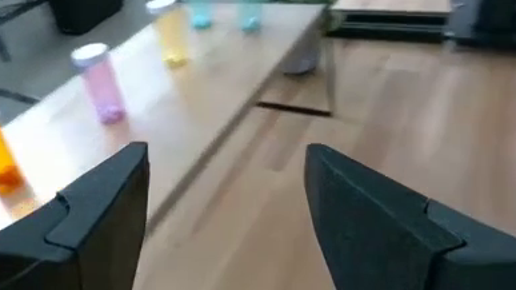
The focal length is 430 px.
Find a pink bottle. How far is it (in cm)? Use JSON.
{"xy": [91, 58], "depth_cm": 32.2}
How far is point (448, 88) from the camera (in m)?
0.54
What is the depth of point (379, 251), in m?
0.07
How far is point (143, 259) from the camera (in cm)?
41.3
